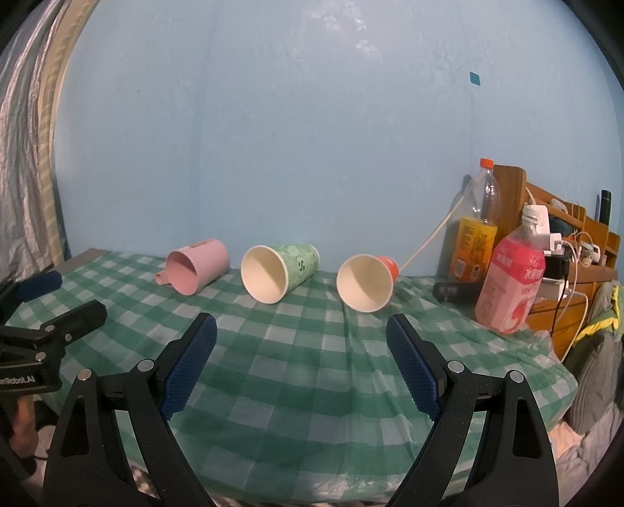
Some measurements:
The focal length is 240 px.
Q: what is distance of the spot at pixel (507, 271) to the camera
A. 0.168 metres
B. 0.240 metres
A: B.
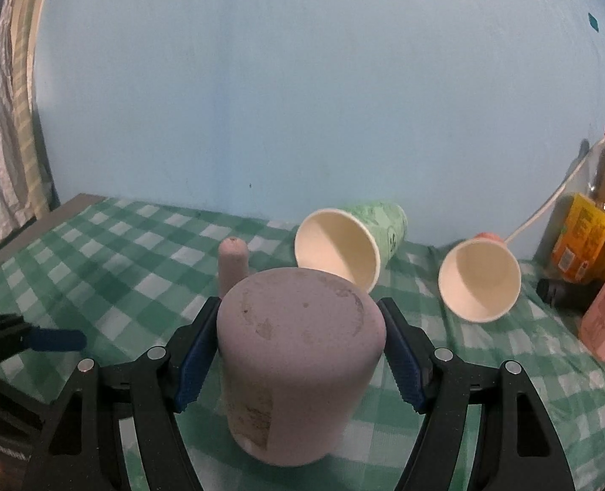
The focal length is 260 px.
Q: what is distance of the spot at pixel (204, 183) to the camera
A. 0.346 metres
B. 0.217 metres
A: A.
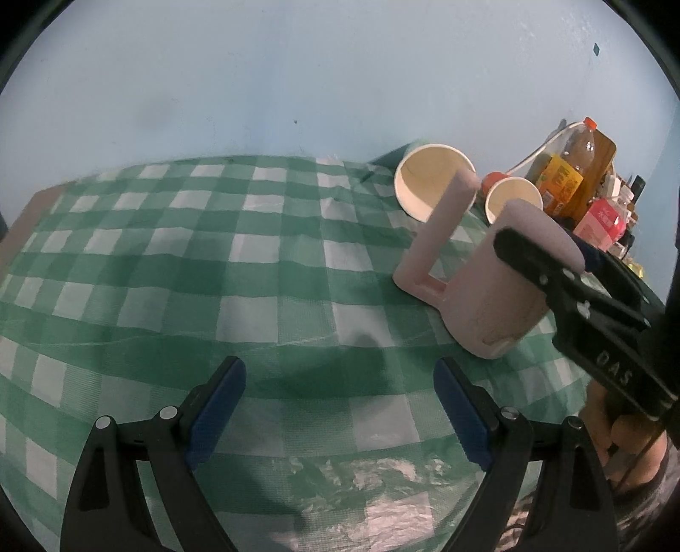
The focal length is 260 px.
Q: what is distance of the spot at pixel (308, 465) to the camera
A. 0.099 metres
B. 0.204 metres
A: A.
